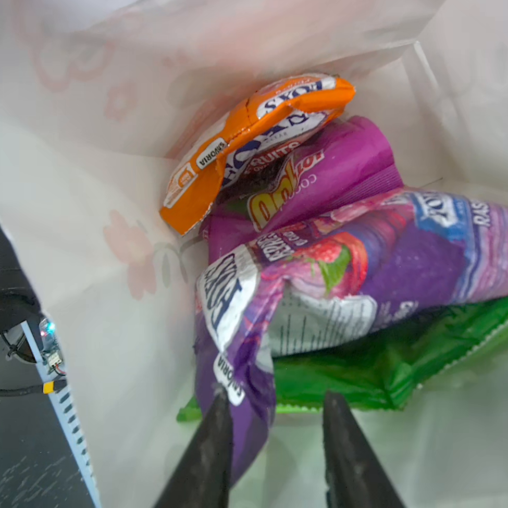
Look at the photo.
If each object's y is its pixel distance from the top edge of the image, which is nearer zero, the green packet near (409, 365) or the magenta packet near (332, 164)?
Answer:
the magenta packet
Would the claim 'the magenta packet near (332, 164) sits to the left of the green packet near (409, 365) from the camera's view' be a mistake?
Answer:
no
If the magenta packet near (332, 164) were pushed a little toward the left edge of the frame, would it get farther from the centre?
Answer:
no
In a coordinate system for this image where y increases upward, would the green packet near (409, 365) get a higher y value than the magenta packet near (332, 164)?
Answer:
no
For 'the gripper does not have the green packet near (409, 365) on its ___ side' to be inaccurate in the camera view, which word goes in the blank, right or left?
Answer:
right
